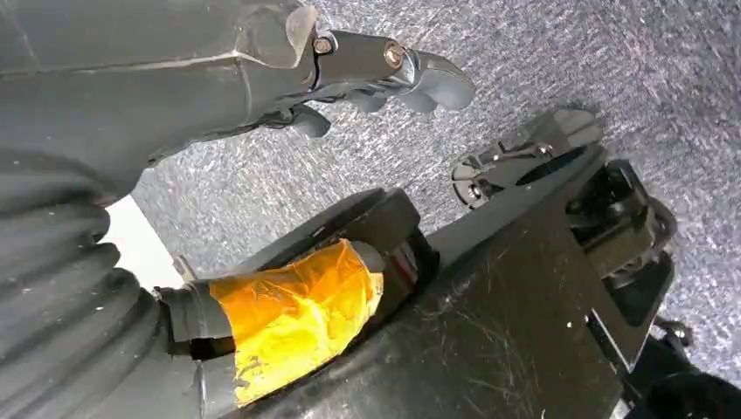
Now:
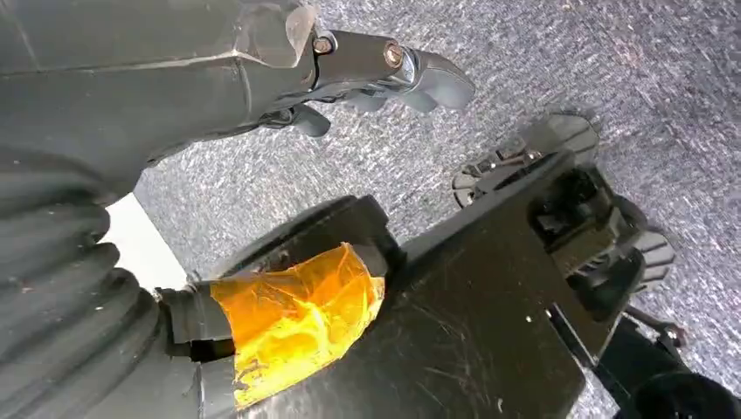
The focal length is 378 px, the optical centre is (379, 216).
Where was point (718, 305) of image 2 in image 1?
[710, 302]
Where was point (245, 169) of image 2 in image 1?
[236, 153]
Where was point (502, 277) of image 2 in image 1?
[543, 280]
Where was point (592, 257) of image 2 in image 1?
[629, 260]
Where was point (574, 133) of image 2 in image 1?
[578, 127]
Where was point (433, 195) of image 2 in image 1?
[432, 185]
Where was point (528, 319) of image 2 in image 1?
[568, 325]
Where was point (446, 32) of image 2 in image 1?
[452, 18]
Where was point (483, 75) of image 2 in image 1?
[488, 64]
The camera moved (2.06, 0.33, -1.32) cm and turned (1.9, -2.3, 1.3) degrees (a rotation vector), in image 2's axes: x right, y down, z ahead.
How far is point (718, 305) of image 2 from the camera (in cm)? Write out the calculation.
Match in image 1: (710, 302)
Lens distortion: small
With the camera's turn undone = (710, 302) rotated by (-1.9, 2.3, -1.3) degrees = (743, 311)
Shift in x = 743 - 718 = 25 px
Pixels from centre = 743 - 379 = 364 px
Depth = (focal length * move right - pixels from centre * move ahead) / shift = (378 * 2.06 - 364 * (-1.32)) / 25 = (778.68 - (-480.48)) / 25 = 1259.16 / 25 = 50.4 cm
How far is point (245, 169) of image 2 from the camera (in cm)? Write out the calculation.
Match in image 1: (236, 153)
Lens distortion: small
With the camera's turn undone = (236, 153) rotated by (-1.9, 2.3, -1.3) degrees = (253, 170)
Shift in x = 253 - 245 = 8 px, too small to triangulate
Estimated depth ~ 82.3 cm
